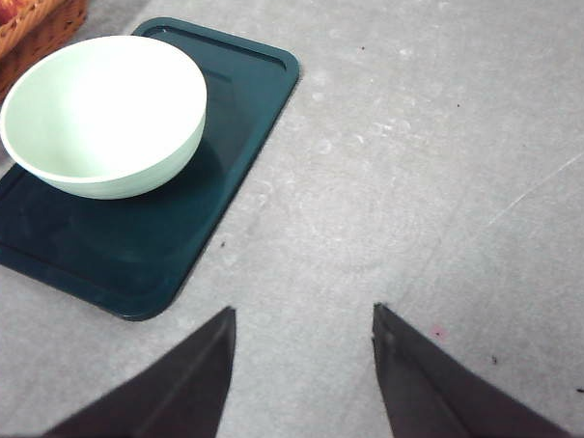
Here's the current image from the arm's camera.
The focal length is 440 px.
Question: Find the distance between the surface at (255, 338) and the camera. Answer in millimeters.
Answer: The surface at (255, 338) sits about 283 millimeters away.

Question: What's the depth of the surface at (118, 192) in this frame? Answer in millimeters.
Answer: Estimated at 287 millimeters.

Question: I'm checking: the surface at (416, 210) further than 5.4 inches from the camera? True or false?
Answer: true

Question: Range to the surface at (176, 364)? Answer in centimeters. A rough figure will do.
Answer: Roughly 9 centimeters.

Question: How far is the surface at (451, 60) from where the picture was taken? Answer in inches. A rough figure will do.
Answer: The depth is 16 inches.

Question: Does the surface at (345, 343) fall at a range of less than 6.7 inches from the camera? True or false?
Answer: false

